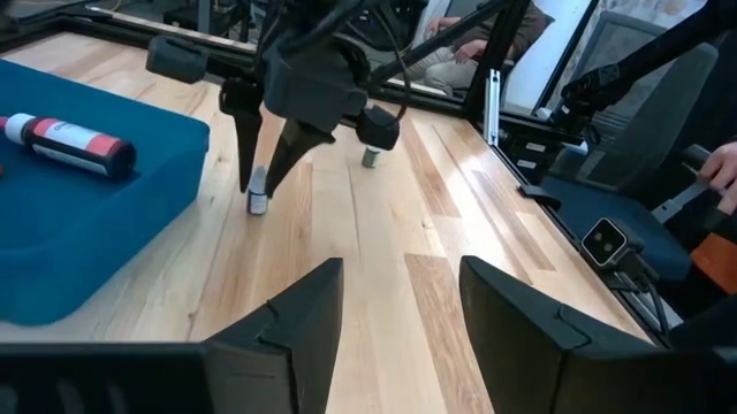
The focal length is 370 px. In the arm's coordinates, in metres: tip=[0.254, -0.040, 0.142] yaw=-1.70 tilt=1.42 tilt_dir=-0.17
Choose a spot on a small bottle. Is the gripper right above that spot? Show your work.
Small bottle: at (257, 185)
Spot straight below the gripper: below the picture
Offset right in the picture ≈ -0.090 m
Offset up in the picture ≈ 0.216 m
Picture right, in the arm's axes = (cos(yaw), sin(yaw)) = (cos(-1.70), sin(-1.70)) = (-0.129, -0.992)
Picture up, in the arm's axes = (-sin(yaw), cos(yaw)) = (0.992, -0.129)
Move = offset right * picture right + offset up * picture up = -0.090 * (-0.129, -0.992) + 0.216 * (0.992, -0.129) = (0.226, 0.061) m
Target = tip + move = (0.254, -0.040) + (0.226, 0.061) = (0.480, 0.021) m
Length of the move = sqrt(0.226^2 + 0.061^2) = 0.234 m
Lined up (within 0.02 m)? 0.234 >= 0.02, so no
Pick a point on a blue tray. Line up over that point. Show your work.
Blue tray: at (65, 194)
Spot straight below the gripper: below the picture
Offset right in the picture ≈ -0.234 m
Offset up in the picture ≈ 0.182 m
Picture right, in the arm's axes = (cos(yaw), sin(yaw)) = (cos(-1.70), sin(-1.70)) = (-0.129, -0.992)
Picture up, in the arm's axes = (-sin(yaw), cos(yaw)) = (0.992, -0.129)
Move = offset right * picture right + offset up * picture up = -0.234 * (-0.129, -0.992) + 0.182 * (0.992, -0.129) = (0.211, 0.209) m
Target = tip + move = (0.254, -0.040) + (0.211, 0.209) = (0.465, 0.169) m
Length of the move = sqrt(0.211^2 + 0.209^2) = 0.297 m
Lined up already (within 0.02 m)? 0.297 >= 0.02, so no
